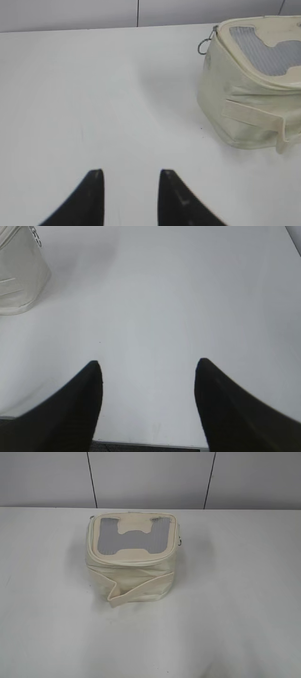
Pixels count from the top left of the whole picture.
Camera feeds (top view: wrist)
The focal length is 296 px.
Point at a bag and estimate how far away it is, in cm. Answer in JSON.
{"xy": [260, 101], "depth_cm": 33.7}
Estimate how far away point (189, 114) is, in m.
0.452
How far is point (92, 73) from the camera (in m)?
0.518
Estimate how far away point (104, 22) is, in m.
0.650
